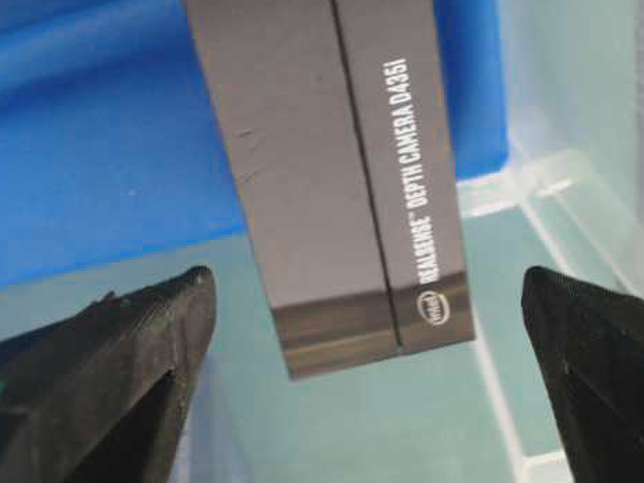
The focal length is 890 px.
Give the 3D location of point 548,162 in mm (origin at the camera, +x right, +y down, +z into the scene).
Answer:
(75, -26, 293)

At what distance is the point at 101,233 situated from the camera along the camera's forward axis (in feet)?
1.035

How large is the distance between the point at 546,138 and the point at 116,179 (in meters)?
0.145

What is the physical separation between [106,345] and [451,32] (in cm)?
20.8

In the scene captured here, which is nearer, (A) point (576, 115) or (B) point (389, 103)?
(B) point (389, 103)

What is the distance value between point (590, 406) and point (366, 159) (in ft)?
0.307

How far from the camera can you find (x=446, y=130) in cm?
20.9

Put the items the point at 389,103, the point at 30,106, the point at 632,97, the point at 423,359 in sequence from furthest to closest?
the point at 30,106 > the point at 423,359 > the point at 632,97 > the point at 389,103

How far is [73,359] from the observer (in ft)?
0.327

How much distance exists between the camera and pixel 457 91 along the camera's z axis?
29.9 centimetres

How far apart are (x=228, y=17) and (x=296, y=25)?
0.58 inches

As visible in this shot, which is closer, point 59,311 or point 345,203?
point 345,203

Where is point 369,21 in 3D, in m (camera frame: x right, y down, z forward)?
(0.010, -0.048, 0.195)

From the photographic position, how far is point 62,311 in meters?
0.316

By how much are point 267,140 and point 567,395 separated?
9.7cm

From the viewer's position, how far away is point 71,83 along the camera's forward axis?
292 mm

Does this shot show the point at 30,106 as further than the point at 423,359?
Yes

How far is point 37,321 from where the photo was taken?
314mm

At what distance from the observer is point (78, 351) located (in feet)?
0.337

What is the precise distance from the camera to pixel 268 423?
26.0cm

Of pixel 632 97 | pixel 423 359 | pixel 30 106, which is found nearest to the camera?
pixel 632 97

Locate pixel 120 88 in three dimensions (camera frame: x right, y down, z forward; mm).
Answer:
(-66, -50, 293)

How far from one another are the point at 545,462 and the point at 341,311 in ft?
0.212
